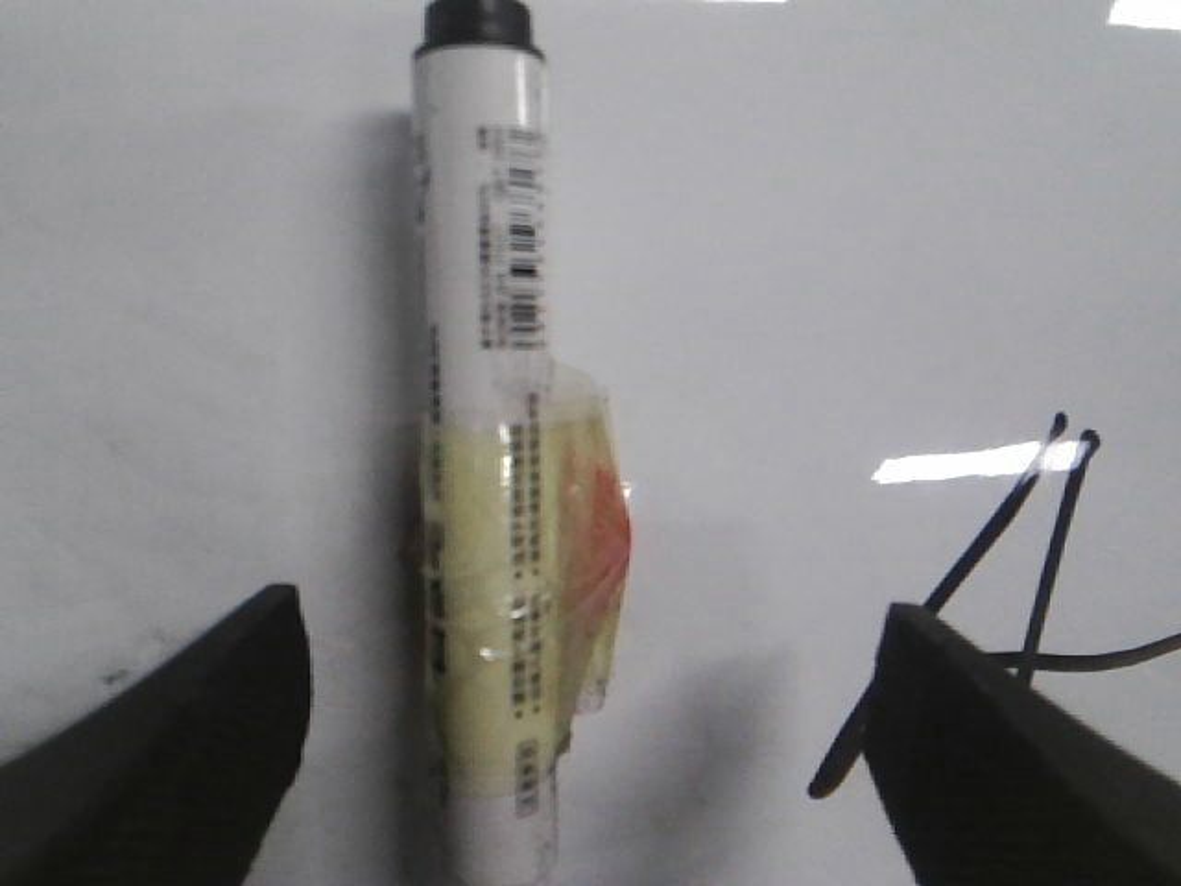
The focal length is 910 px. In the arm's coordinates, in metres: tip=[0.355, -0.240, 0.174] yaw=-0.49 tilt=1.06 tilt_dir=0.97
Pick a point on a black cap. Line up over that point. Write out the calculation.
Black cap: pixel (445, 32)
Going straight down, the gripper lands at: (588, 665)
Error right in the image ~ -0.029 m
Error up in the image ~ 0.044 m
Image right, in the arm's axes = (cos(yaw), sin(yaw)) = (cos(-0.49), sin(-0.49)) = (0.882, -0.471)
Image up, in the arm's axes = (-sin(yaw), cos(yaw)) = (0.471, 0.882)
Move = error right * image right + error up * image up = -0.029 * (0.882, -0.471) + 0.044 * (0.471, 0.882) = (-0.005, 0.052) m
New position = tip + move = (0.355, -0.240) + (-0.005, 0.052) = (0.350, -0.188) m
Length of the move = sqrt((-0.005)**2 + 0.052**2) = 0.052 m
Lined up before moving (within 0.02 m)? 0.052 >= 0.02, so no
